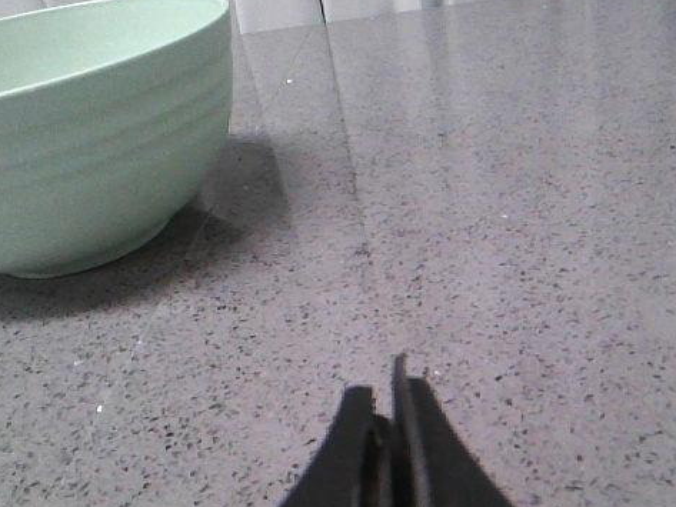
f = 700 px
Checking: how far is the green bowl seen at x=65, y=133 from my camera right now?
26.1 centimeters.
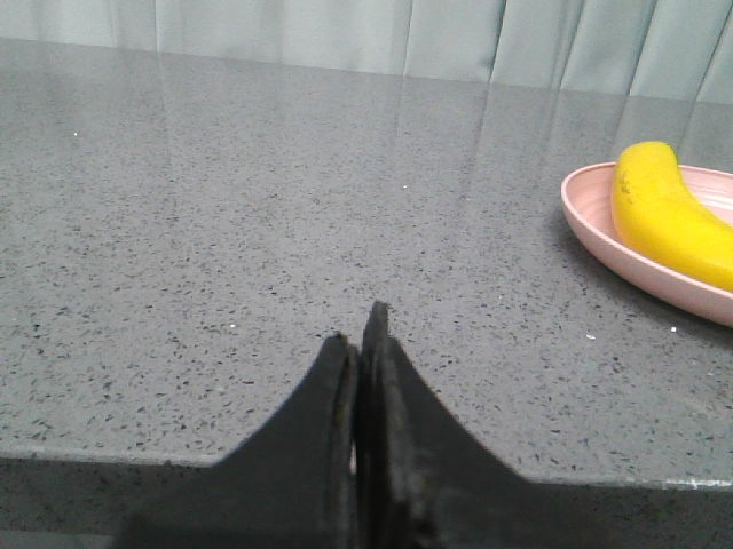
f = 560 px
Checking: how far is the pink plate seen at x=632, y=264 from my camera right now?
27.2 centimeters.
